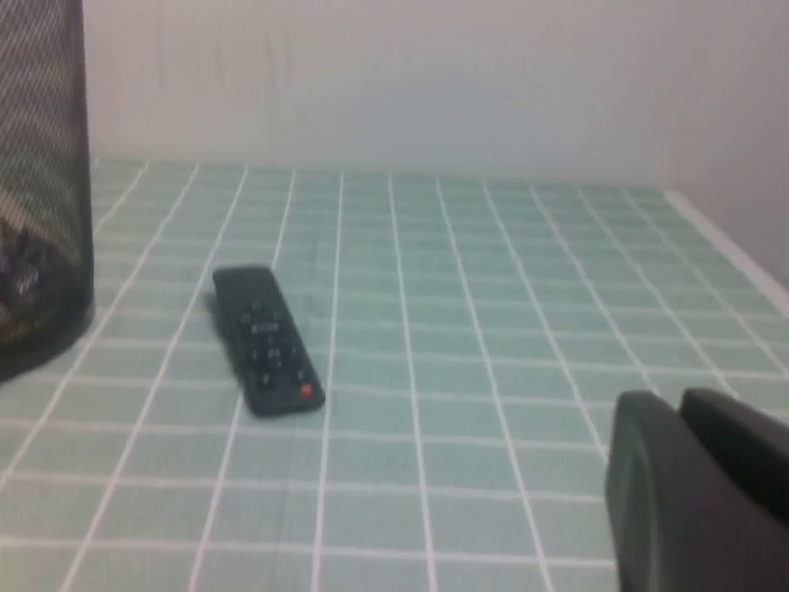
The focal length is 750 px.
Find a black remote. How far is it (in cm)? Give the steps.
Position in the image: (273, 363)
Edges: (232, 349), (296, 329)
Size in pixels = sqrt((296 - 232)**2 + (349 - 329)**2) = 67 px
Physical size ~ 4.1 cm
Distance from the camera = focal length * physical size / size in pixels = 750 * 4.1 / 67 = 45.9 cm
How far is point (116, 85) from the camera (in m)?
0.724
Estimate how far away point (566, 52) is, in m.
0.723
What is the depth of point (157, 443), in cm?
39.0
